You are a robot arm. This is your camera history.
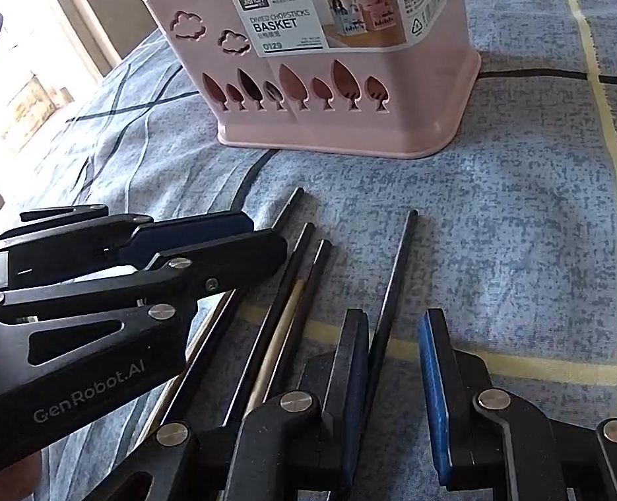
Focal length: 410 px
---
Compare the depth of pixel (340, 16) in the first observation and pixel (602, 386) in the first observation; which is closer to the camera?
Pixel (602, 386) in the first observation.
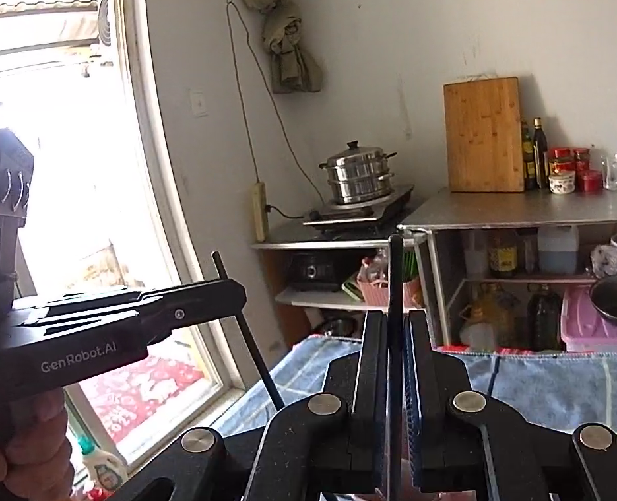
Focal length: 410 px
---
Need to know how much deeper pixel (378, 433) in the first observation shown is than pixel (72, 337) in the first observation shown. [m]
0.025m.
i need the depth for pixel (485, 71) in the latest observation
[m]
1.349m.
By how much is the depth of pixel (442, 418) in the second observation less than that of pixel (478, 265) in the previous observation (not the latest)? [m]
0.055m.
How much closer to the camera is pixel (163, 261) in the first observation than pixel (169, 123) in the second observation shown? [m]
1.226m.
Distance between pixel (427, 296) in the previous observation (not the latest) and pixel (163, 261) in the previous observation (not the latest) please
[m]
0.087m.
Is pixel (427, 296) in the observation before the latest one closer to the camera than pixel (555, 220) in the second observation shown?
Yes.
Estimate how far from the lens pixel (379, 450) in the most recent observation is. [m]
0.073m.
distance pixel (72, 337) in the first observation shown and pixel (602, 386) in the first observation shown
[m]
0.141m.
